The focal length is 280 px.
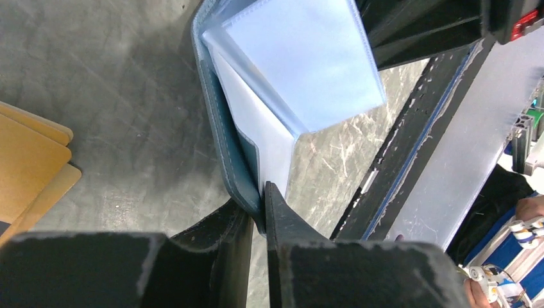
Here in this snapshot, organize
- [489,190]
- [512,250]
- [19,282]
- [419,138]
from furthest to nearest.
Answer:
[489,190], [512,250], [419,138], [19,282]

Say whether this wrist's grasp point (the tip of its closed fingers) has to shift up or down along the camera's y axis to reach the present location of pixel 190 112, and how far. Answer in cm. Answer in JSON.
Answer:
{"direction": "up", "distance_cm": 4.0}

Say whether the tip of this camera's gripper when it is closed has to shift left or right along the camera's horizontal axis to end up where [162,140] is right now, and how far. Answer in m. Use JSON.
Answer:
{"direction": "left", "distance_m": 0.049}

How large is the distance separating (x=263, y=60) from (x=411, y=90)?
20.4cm

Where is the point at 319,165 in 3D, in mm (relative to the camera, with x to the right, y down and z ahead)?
(40, 8, 231)

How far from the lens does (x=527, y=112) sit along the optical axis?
0.667 meters

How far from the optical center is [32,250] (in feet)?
0.106

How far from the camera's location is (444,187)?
464mm

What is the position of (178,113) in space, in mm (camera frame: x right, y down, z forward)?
(-47, -22, 140)

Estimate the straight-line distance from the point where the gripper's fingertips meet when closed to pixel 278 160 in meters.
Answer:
0.021

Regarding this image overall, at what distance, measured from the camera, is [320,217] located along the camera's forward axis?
26.3 centimetres

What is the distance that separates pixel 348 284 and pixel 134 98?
0.411 feet

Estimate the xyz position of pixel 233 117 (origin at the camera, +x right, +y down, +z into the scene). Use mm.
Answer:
(-18, -18, 130)

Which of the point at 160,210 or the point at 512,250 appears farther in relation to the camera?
the point at 512,250

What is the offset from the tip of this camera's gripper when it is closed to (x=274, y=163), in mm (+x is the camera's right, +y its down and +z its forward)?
(8, -13, 6)

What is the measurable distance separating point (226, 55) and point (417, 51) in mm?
102

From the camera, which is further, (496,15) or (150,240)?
(496,15)

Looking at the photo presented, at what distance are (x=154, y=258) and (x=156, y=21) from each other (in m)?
0.117

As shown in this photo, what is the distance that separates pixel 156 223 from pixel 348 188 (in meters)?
0.185

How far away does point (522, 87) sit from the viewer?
54.8cm

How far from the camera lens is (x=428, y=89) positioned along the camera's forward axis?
0.978 feet

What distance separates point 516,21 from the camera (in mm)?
112

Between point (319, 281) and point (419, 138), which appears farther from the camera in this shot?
point (419, 138)

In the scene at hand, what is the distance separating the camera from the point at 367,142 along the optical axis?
0.865 feet

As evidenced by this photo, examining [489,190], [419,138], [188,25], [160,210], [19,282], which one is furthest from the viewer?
[489,190]

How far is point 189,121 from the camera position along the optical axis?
0.146 m

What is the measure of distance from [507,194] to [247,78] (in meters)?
1.095
